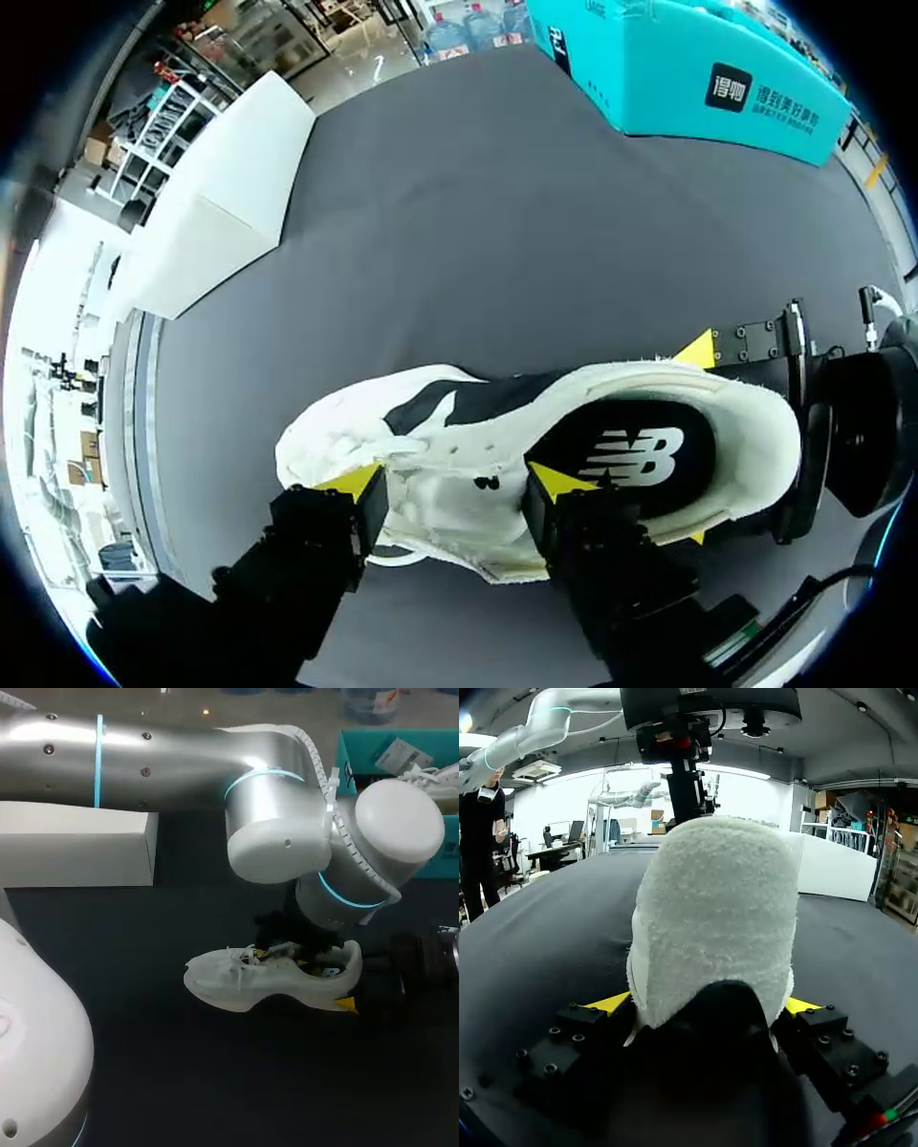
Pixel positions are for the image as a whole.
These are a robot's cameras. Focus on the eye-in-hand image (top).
The distance of pixel x=599, y=359 from the tongue @ x=481, y=505 is about 4.8 inches.
The tongue @ x=481, y=505 appears at a camera distance of 4.2 inches.
The distance between the lens and pixel x=244, y=241 is 10.9 inches.
